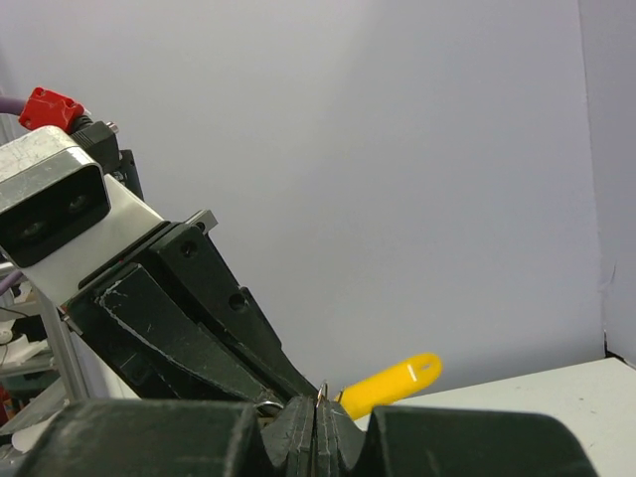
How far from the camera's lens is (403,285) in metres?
0.733

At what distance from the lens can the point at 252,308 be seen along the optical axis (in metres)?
0.173

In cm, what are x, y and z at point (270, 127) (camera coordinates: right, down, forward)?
(-7.7, -18.6, 66.6)

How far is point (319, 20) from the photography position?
0.635 metres

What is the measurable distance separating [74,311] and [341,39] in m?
0.621

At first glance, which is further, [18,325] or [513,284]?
[18,325]

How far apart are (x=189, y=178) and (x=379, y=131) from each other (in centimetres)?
33.9

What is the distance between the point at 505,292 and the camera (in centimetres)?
74.0

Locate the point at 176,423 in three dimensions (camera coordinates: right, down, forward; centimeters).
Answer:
(-1.4, 1.9, 3.9)

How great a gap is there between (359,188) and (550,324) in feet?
1.519

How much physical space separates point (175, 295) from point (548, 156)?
28.53 inches

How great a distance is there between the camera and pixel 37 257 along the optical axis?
149mm

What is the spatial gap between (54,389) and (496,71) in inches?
48.70

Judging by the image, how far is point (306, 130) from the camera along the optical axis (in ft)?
2.194

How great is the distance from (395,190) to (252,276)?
0.301 metres

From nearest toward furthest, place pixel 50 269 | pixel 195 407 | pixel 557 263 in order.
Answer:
pixel 195 407, pixel 50 269, pixel 557 263

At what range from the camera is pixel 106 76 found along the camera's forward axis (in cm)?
64.0

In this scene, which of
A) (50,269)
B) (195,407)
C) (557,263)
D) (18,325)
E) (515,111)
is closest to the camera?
(195,407)

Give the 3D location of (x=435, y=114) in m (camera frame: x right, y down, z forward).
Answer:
(0.205, -0.210, 0.669)

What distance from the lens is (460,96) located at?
2.179ft

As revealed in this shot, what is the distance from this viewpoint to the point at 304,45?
2.104 feet

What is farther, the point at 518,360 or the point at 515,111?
the point at 518,360
